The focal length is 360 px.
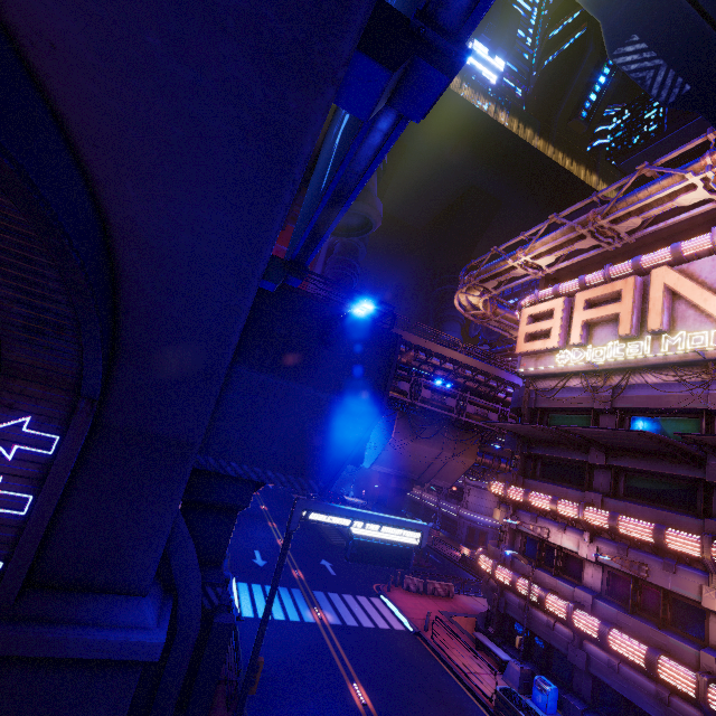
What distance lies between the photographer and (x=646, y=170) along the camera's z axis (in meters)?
17.5

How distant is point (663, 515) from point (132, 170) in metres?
21.8

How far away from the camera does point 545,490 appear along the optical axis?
21.2 meters

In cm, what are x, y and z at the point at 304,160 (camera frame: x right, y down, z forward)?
(-51, -190, 344)

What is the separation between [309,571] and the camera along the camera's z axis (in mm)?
26219

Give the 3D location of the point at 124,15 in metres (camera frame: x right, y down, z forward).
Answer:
(-1.60, -2.35, 2.46)

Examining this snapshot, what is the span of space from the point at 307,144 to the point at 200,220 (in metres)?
2.69

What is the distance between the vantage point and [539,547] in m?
20.7

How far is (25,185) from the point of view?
3.79 m

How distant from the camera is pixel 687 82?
5.22m

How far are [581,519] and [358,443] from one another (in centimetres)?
1358

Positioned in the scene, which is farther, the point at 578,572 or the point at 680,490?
the point at 578,572

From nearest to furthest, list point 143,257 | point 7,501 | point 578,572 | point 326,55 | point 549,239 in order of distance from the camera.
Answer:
point 326,55 < point 143,257 < point 7,501 < point 578,572 < point 549,239

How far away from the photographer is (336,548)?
33250 millimetres

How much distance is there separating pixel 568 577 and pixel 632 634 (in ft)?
12.0

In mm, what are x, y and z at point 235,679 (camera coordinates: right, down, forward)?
(-4587, 12045, 13406)

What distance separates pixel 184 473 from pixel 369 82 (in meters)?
9.90

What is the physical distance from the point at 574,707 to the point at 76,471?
890 inches

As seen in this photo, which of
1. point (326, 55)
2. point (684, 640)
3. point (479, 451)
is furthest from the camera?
point (479, 451)

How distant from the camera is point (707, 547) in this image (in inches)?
531

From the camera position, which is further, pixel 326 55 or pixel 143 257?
pixel 143 257

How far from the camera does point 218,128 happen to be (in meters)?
3.35

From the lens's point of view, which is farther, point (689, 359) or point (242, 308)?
point (689, 359)
